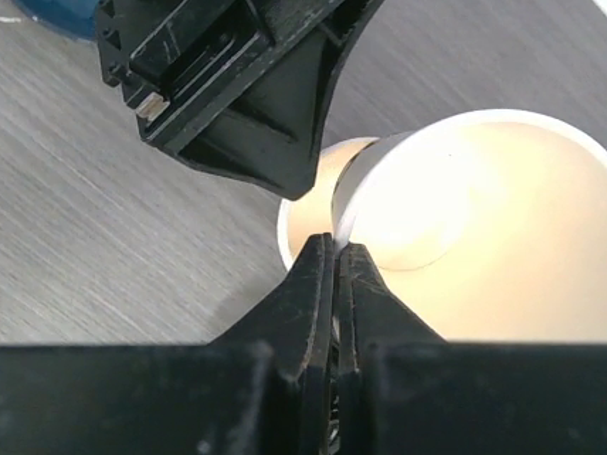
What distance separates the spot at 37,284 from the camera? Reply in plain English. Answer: Measured from the camera, the spot at 37,284 is 363 millimetres away.
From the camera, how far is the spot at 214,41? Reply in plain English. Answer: The camera sees the spot at 214,41 at a depth of 164 millimetres.
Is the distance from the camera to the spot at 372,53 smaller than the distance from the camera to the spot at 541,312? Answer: no
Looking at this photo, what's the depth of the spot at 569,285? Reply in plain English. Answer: Looking through the camera, the spot at 569,285 is about 166 millimetres away.
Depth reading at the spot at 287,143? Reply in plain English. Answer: The z-distance from the camera to the spot at 287,143 is 209 millimetres.
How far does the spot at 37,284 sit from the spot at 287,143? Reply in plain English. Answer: The Euclidean distance from the spot at 287,143 to the spot at 37,284 measures 232 millimetres.
